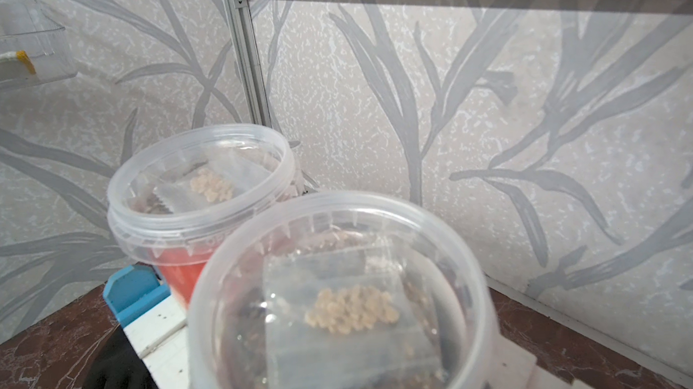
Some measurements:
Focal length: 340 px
Operator: By how much, and which way, is the black glove at x=119, y=387 off to the side of the gripper? Measure in inches.
Robot: Probably 10.5 in to the left.
Operator: Tell me whether the jaws would still fall short of the black glove at x=119, y=387 once pushed 4.5 in along their axis.
Robot: Yes
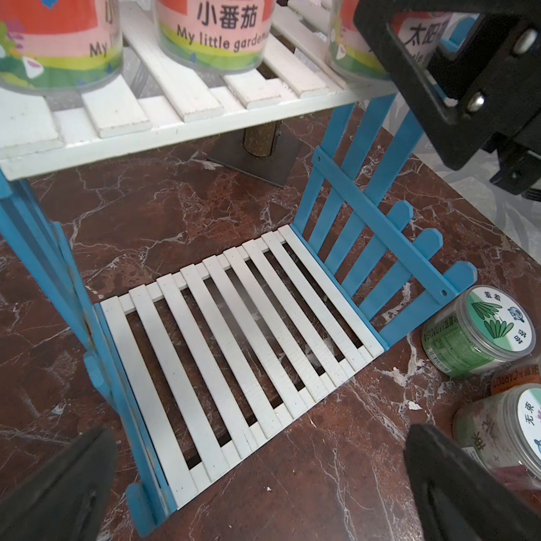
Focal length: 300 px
Operator: By how much, and which way, is the green can at x=479, y=335 off to the side of the gripper? Measure in inches.
Robot: Probably 9.5 in to the right.
Operator: Tell me whether the jaws would still fall short of the green can at x=479, y=335 once pushed 6 in along their axis.
Robot: Yes
